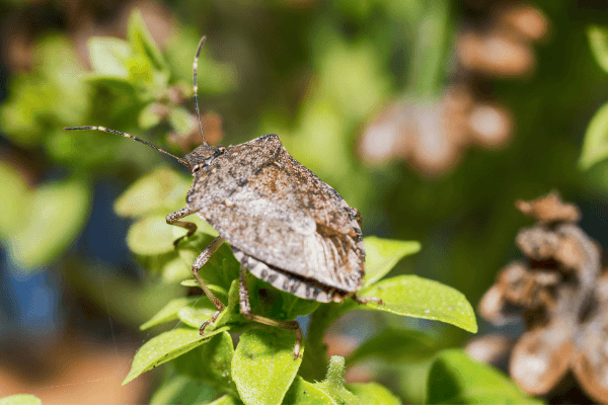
**What depth would a depth sensor at the camera report for the green leaf at (422, 301)?**
About 3.9 centimeters

**What depth would a depth sensor at the camera report for the mottled gray insect shell?**
About 4.0 centimeters

**What depth would a depth sensor at the camera report for the spot at pixel (295, 347)?**
About 3.5 centimeters

**What depth would a depth sensor at the camera report for the spot at pixel (282, 299)?**
About 3.9 centimeters

**What depth would a depth sensor at the camera report for the spot at pixel (528, 268)?**
About 4.7 centimeters

**What depth would a depth sensor at the camera report for the spot at pixel (272, 186)?**
About 4.1 centimeters

**Find the real distance, not the image one, between the green leaf at (422, 301) and the spot at pixel (272, 186).**
About 1.3 centimeters

**Measure the straight-line distance from the spot at pixel (295, 347) to the mottled gray insect shell at (278, 218).**
About 0.9 centimeters

